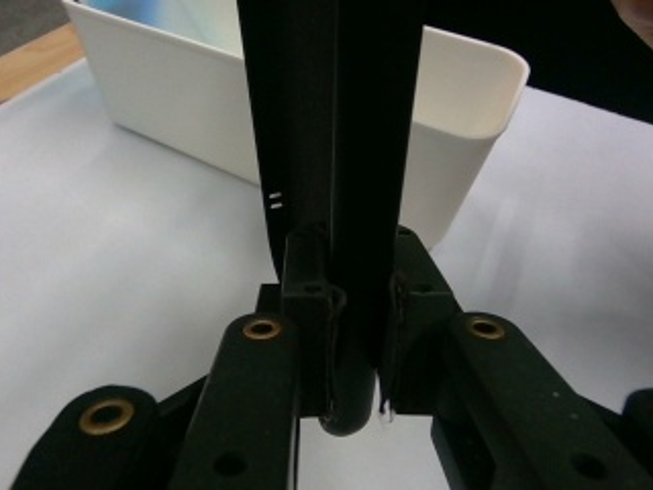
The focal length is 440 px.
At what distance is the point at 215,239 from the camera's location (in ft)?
0.90

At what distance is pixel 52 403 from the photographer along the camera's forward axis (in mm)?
202

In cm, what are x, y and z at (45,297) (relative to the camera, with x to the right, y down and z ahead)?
(-15.5, 2.9, 23.7)

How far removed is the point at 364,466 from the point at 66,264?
0.20 m

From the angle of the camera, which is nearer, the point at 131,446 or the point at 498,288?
the point at 131,446

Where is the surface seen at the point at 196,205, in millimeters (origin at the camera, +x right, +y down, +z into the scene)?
(-86, -26, 291)

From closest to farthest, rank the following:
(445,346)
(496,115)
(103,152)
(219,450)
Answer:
1. (219,450)
2. (445,346)
3. (496,115)
4. (103,152)

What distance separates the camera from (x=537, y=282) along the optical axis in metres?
0.28

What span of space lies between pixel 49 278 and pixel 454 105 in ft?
0.90

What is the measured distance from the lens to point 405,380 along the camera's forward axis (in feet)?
0.27

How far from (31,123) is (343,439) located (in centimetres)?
32.2

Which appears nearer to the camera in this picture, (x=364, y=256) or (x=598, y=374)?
(x=364, y=256)

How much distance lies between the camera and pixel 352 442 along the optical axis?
20.7cm

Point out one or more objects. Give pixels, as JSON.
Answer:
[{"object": "case", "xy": [333, 154]}]

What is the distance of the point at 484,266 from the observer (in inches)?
11.13

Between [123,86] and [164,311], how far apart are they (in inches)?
6.26

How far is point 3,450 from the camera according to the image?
18.8cm

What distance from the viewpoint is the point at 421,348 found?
8.0 cm
